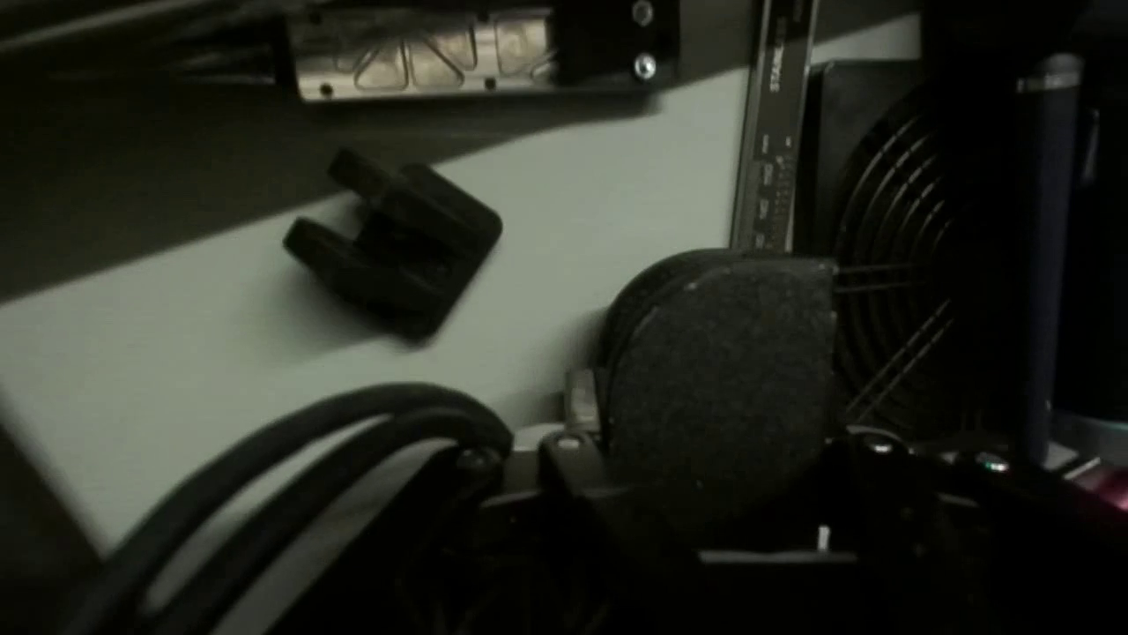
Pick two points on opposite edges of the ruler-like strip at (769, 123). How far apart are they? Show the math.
Actual size ≈ 1.7 cm
Edge pixels: (744, 121), (802, 127)
Size in pixels = sqrt((802 - 744)^2 + (127 - 121)^2) = 58 px
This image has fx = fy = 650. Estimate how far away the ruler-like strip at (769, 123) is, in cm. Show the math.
Depth = focal length * actual size / size in pixels = 650 * 1.7 / 58 = 19.1 cm
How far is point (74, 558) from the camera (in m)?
0.163
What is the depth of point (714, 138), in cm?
18.4
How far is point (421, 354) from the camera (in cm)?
18.3
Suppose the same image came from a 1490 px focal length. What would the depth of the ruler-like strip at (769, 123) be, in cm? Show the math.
Depth = focal length * actual size / size in pixels = 1490 * 1.7 / 58 = 43.7 cm
